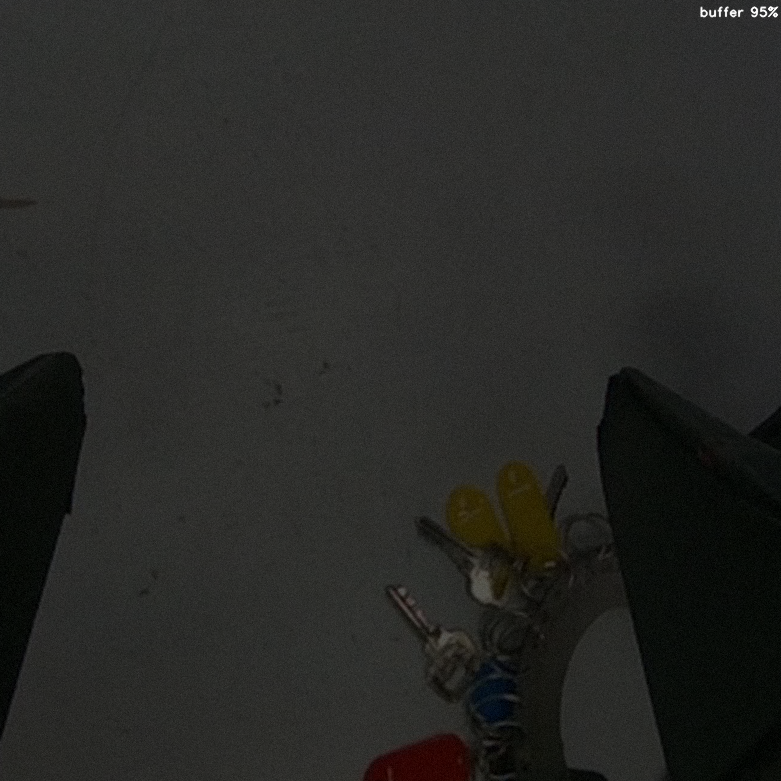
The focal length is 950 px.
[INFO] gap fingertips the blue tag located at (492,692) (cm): 26.9
